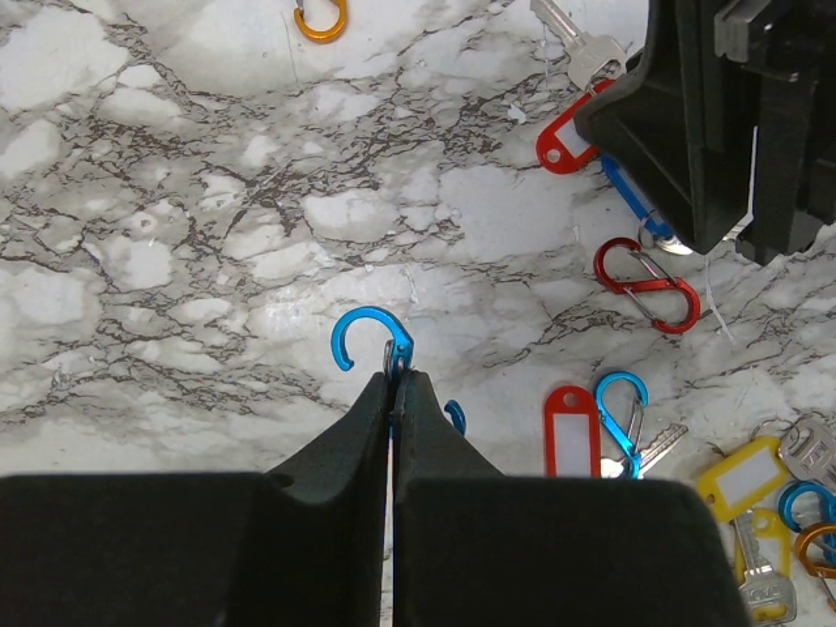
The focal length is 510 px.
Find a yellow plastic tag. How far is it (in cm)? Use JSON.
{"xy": [750, 473], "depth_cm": 21.3}
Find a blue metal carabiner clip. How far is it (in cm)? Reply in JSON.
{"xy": [631, 447], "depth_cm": 21.4}
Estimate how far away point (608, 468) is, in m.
0.218
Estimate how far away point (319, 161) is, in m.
0.220
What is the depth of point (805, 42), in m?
0.091
